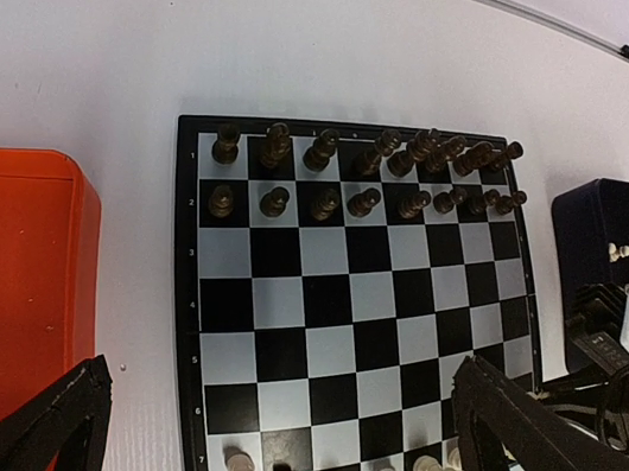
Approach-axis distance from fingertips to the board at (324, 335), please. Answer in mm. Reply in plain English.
The axial distance from the jaws to the board at (324, 335) is 113 mm.

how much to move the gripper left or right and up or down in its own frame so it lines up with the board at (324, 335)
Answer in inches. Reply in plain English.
The sideways and vertical offset from the gripper's axis to the board at (324, 335) is 1.0 in right and 4.0 in down.

